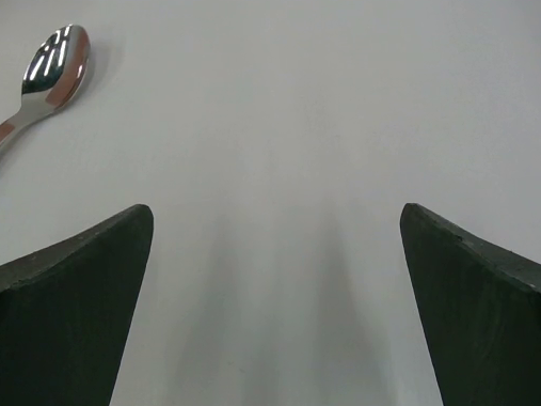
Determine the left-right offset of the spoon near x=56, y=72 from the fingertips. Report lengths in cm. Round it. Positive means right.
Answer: -14
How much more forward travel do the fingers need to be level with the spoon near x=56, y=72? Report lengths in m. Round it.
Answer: 0.12
